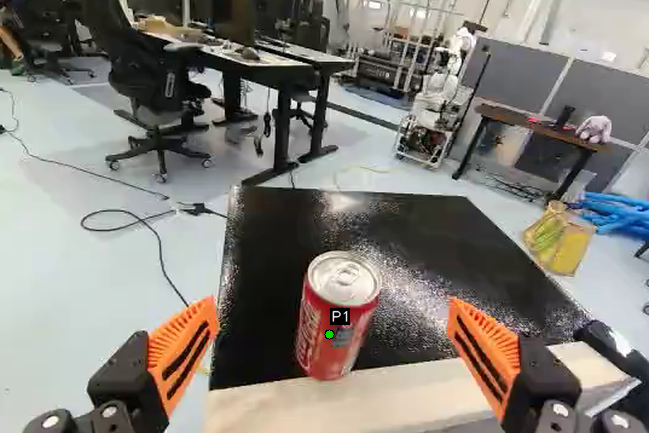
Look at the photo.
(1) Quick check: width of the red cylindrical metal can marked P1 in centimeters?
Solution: 5.3 centimetres
